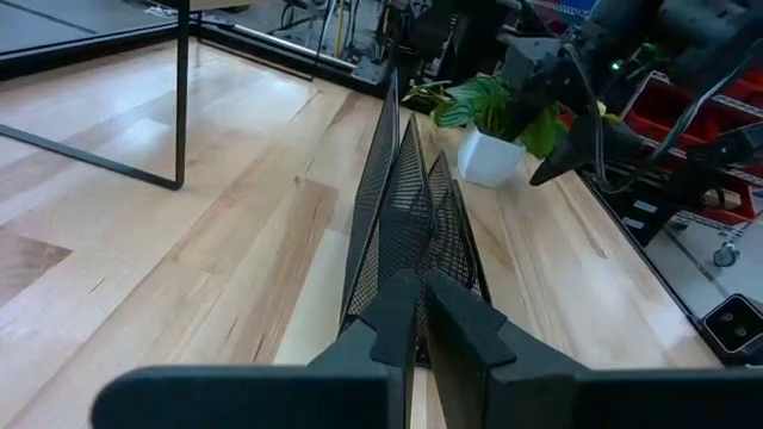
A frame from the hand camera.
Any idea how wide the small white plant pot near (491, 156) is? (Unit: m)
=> 0.079 m
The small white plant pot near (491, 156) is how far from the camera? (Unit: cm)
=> 50.5 cm
